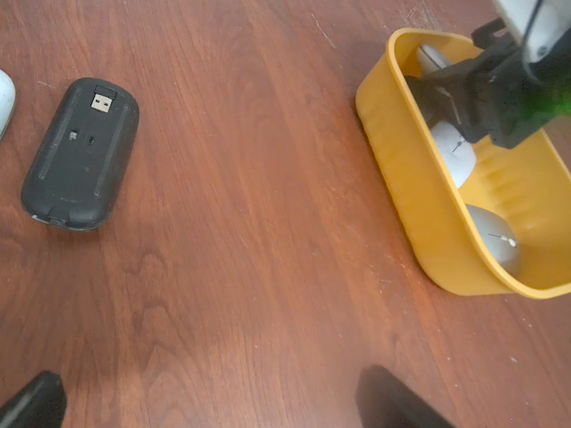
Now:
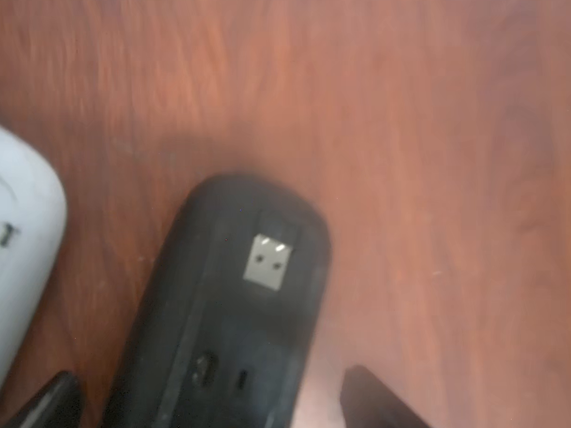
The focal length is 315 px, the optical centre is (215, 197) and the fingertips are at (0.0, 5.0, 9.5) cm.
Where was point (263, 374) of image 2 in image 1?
[101, 139]
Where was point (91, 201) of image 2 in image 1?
[28, 102]
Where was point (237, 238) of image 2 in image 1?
[87, 93]
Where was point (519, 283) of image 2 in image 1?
[262, 141]
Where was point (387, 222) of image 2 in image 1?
[179, 113]
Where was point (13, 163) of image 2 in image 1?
out of view
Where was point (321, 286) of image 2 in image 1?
[128, 113]
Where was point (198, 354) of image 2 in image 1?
[70, 129]
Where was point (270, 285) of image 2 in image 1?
[103, 110]
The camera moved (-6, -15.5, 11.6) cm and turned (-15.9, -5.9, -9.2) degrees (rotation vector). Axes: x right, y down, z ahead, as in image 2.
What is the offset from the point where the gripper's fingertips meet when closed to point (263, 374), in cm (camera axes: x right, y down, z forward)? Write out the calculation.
Same point in image 1: (101, 139)
Lens distortion: small
With the camera's turn undone = (101, 139) rotated by (15.9, 5.9, 9.2) degrees = (146, 28)
Parallax in y = 28 − 374 = -346 px
Pixels from centre = 28 − 197 = -169 px
Depth = (focal length × move down − pixels from centre × move ahead) / parallax = (315 × (-15.5) − (-169) × 11.6) / (-346) = (-4882.5 − (-1960.4)) / (-346) = -2922.1 / (-346) = 8.4 cm
Right of the camera ≈ 1.3 cm
Down from the camera ≈ 4.4 cm
From the fingertips = (right, down, depth) − fingertips = (1.3, 4.4, 8.4) − (0.0, 5.0, 9.5) = (1.3, -0.6, -1.1) cm
Between the fingers? maybe
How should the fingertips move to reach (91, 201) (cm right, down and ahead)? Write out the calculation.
Same point in image 1: (28, 102)
Lens distortion: small
With the camera's turn undone = (28, 102) rotated by (15.9, 5.9, 9.2) degrees = (72, -27)
Parallax in y = -27 − 201 = -228 px
Pixels from centre = -27 − 197 = -224 px
Depth = (focal length × move down − pixels from centre × move ahead) / parallax = (315 × (-15.5) − (-224) × 11.6) / (-228) = (-4882.5 − (-2598.4)) / (-228) = -2284.1 / (-228) = 10.0 cm
Right of the camera = (x − centre x) × depth / focal length = (91 − 215) × 10.0 / 315 = -3.9 cm
Down from the camera = (y − centre y) × depth / focal length = (201 − 197) × 10.0 / 315 = 0.1 cm
From the fingertips = (right, down, depth) − fingertips = (-3.9, 0.1, 10.0) − (0.0, 5.0, 9.5) = (-3.9, -4.9, 0.5) cm
Between the fingers? no
